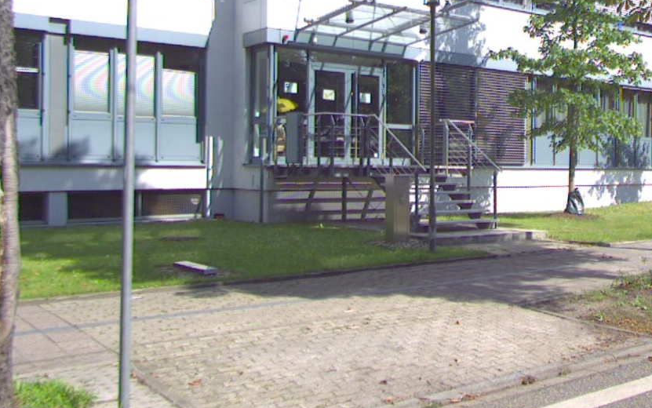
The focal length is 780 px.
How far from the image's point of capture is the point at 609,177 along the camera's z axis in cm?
2347

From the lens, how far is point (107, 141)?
17.3 metres

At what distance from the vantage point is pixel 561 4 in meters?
17.6

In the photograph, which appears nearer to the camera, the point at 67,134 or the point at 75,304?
the point at 75,304

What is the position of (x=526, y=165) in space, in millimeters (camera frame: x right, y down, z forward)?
(5651, -1026, 21474)

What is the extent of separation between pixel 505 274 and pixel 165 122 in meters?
10.1

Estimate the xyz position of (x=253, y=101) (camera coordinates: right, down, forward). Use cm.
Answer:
(-160, -224, 1803)

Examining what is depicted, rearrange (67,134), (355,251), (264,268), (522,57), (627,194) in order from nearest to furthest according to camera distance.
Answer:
(264,268), (355,251), (67,134), (522,57), (627,194)

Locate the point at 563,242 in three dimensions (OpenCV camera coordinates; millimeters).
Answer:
(4340, 686, 13850)

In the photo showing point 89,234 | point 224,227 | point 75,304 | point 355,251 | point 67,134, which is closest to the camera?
point 75,304

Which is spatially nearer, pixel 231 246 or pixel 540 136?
pixel 231 246

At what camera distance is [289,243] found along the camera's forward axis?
42.7ft

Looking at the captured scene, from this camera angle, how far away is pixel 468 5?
65.6ft

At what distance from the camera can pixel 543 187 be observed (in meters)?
22.0

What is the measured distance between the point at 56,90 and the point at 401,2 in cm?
795

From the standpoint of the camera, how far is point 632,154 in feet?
79.6

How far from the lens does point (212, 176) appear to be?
60.5ft

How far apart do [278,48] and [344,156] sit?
2.93 m

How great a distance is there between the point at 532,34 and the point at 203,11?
9088 millimetres

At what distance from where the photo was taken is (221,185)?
18.6 meters

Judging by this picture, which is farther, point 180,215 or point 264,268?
point 180,215

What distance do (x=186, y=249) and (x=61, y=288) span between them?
345 centimetres

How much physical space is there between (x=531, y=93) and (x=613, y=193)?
7194 mm
